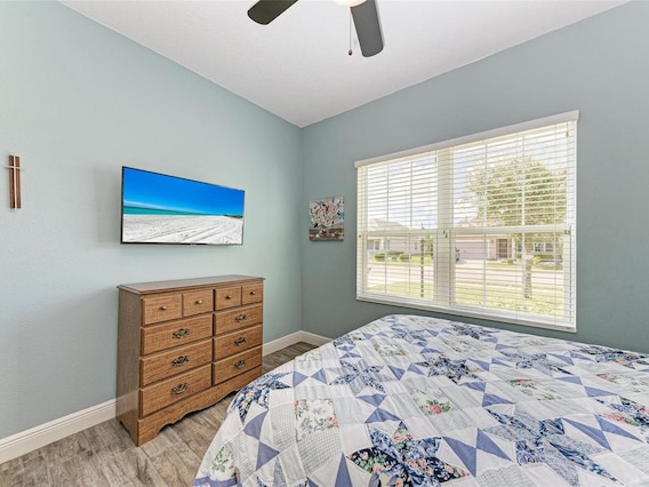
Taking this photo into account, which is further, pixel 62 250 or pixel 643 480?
pixel 62 250

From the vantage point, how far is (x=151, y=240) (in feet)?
6.98

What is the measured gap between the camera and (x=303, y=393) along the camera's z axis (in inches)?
40.5

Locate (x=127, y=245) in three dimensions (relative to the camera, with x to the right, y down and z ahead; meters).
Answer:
(-1.49, 0.01, 2.10)

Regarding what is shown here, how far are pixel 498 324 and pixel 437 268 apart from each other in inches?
25.9

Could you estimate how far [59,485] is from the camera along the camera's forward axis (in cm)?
146

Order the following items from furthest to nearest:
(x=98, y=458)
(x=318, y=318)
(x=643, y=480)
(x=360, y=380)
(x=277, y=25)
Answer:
(x=318, y=318) > (x=277, y=25) > (x=98, y=458) > (x=360, y=380) > (x=643, y=480)

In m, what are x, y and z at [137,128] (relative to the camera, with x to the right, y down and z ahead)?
(-1.45, -0.90, 2.16)

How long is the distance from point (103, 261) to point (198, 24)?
1.83 meters

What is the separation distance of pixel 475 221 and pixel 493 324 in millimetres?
864

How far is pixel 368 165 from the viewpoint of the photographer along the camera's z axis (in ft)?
9.46

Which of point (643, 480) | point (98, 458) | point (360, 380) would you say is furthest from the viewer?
point (98, 458)

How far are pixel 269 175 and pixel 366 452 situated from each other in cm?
287

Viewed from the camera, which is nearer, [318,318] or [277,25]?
[277,25]

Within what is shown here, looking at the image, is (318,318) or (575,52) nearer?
(575,52)

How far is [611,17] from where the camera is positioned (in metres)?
1.66

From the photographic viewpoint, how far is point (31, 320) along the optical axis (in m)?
1.73

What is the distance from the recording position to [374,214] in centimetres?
289

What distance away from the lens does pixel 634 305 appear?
5.23 ft

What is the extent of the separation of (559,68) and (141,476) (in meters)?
3.72

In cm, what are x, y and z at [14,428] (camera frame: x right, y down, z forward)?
(-182, 109, 166)

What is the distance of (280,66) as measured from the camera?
7.76 ft

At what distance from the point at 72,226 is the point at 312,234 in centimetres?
216
